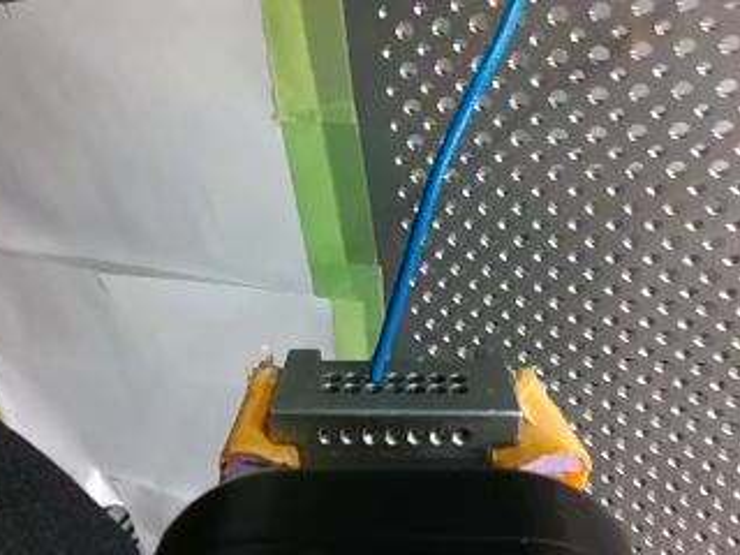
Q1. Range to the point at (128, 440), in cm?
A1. 65.4 cm

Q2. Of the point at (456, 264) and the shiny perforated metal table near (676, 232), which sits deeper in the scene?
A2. The point at (456, 264)

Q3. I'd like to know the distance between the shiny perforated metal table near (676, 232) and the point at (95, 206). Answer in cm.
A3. 39.8 cm

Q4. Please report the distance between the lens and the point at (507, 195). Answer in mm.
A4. 397 mm

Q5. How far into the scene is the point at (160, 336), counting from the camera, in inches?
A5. 21.9 in

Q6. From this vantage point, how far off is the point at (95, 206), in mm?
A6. 523 mm

